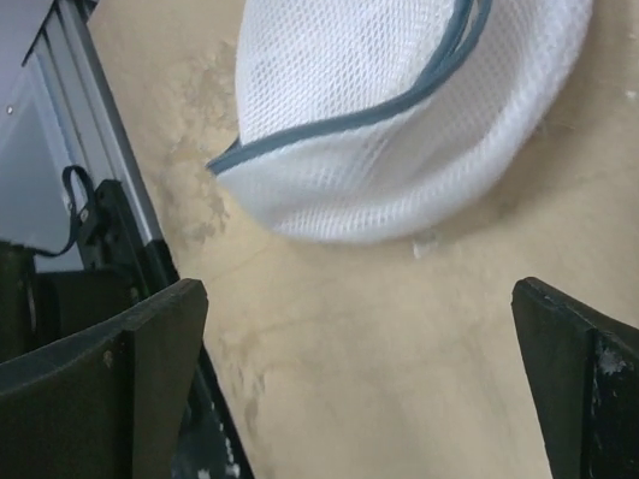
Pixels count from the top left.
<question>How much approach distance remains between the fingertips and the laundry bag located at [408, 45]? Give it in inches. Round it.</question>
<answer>Roughly 4 inches</answer>
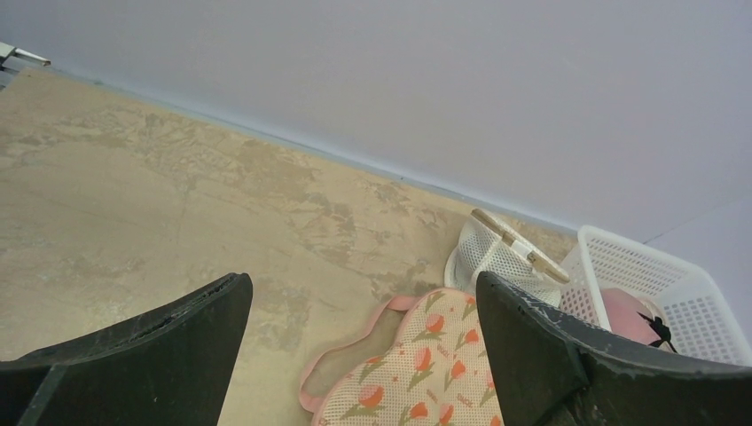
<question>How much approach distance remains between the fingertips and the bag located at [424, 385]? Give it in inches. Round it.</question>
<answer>Roughly 2 inches</answer>
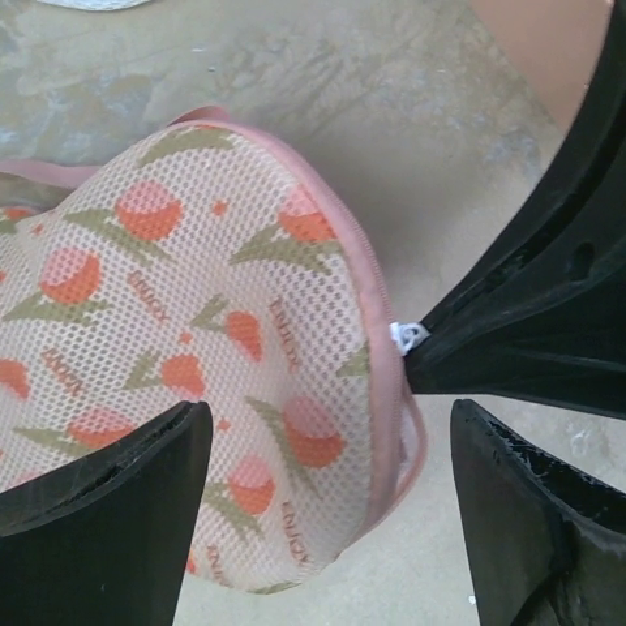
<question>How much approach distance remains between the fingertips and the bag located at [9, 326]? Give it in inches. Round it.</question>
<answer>Roughly 3 inches</answer>
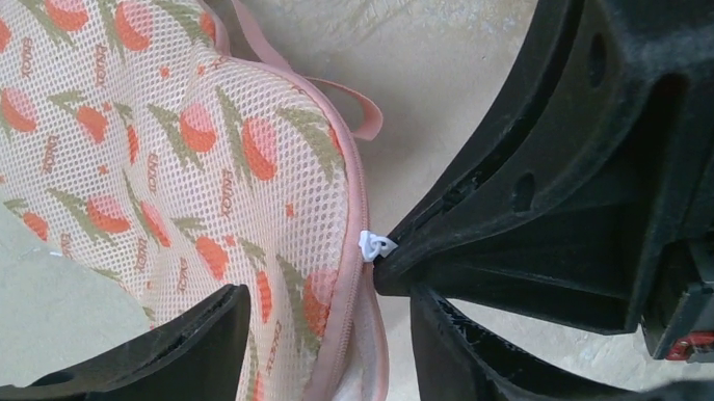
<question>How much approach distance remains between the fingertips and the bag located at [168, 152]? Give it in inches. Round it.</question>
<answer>Roughly 3 inches</answer>
